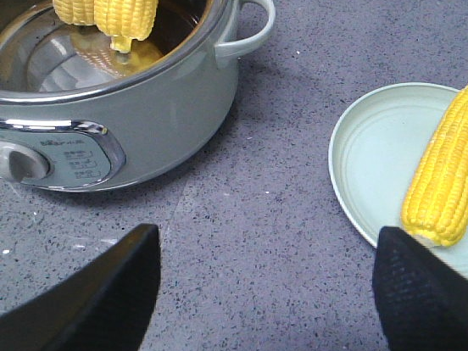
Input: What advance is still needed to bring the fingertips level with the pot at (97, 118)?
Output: about 15.5 cm
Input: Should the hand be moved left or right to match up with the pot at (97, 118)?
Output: left
